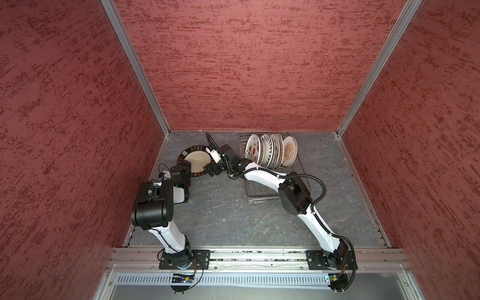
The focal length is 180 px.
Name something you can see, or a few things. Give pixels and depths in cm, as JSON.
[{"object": "white rear sunburst plate", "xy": [290, 148], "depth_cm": 101.1}, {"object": "aluminium base rail", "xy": [220, 260], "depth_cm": 76.5}]
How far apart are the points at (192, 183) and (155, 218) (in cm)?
51.6
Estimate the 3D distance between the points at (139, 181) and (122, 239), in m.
0.275
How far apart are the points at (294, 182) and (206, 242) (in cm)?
47.7
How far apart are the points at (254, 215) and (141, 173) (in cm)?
65.1
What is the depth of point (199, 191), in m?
0.959
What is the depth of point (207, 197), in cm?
93.7
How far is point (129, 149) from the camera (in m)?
0.886
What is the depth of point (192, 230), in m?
0.832
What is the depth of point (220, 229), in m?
0.834
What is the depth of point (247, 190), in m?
0.944
